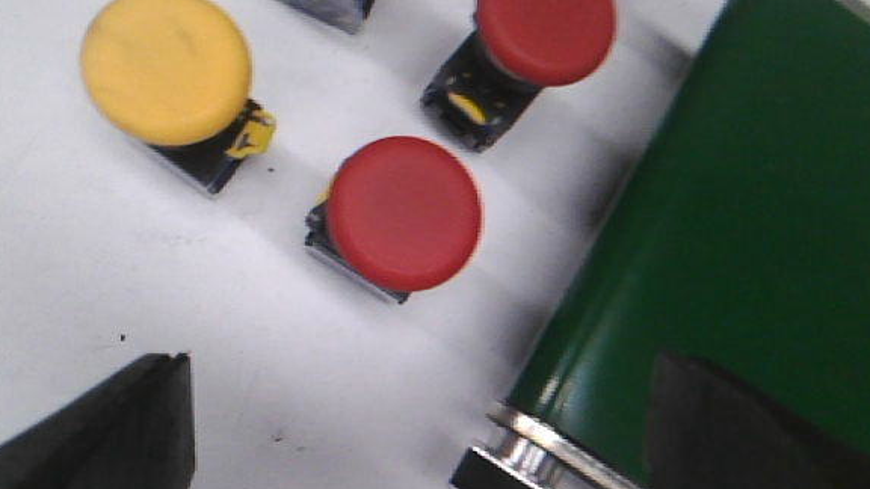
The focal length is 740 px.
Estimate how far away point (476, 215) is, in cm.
18.2
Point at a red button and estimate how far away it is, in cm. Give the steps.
Position in the image: (402, 201)
Endpoints: (349, 157), (459, 267)
Size in the image = √((459 - 349)² + (267 - 157)²) = 156 px
True size ≈ 3.8 cm
Distance from the camera = focal length × true size / size in the image = 740 × 3.8 / 156 = 18.0 cm
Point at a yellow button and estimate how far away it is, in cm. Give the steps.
Position in the image: (163, 53)
Endpoints: (82, 67), (249, 67)
Size in the image = 249 - 82 = 167 px
True size ≈ 3.7 cm
Distance from the camera = focal length × true size / size in the image = 740 × 3.7 / 167 = 16.4 cm
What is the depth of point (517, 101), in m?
0.228
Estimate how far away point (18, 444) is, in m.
0.079
